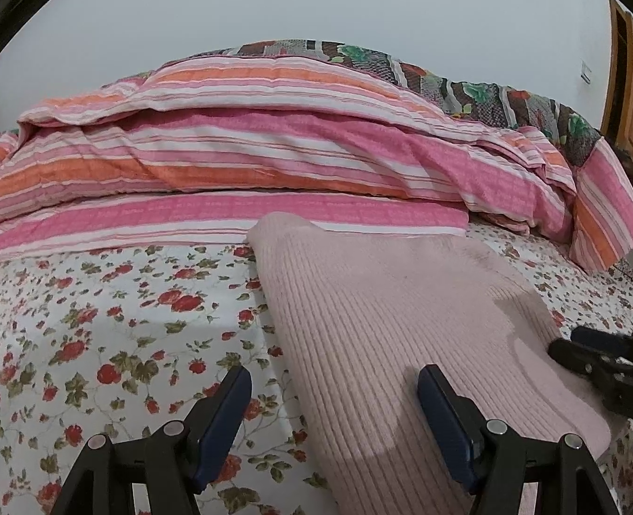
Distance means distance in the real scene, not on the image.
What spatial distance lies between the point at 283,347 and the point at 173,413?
7.5 centimetres

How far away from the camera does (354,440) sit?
9.8cm

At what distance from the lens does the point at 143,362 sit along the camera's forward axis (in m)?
0.151

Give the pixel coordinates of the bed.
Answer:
(105,326)

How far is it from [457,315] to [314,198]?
0.856 ft

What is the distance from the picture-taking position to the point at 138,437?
4.15 inches

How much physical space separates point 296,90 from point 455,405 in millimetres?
368

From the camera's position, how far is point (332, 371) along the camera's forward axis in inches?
5.01

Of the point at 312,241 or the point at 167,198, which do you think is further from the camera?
the point at 167,198

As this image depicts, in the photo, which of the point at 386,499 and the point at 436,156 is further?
the point at 436,156

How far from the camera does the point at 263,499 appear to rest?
0.091m

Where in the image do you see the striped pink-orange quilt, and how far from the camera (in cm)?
(264, 158), 34.6 cm

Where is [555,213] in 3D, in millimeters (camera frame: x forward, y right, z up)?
(445, 494, 113)

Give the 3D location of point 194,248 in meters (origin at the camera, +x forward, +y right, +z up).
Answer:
(0.285, -0.129, 0.012)

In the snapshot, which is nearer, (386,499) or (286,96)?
(386,499)

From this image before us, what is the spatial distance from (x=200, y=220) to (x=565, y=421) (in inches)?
14.54

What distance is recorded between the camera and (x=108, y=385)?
0.423ft

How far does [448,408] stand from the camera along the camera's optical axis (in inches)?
3.14

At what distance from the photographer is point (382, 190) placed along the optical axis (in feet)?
1.325
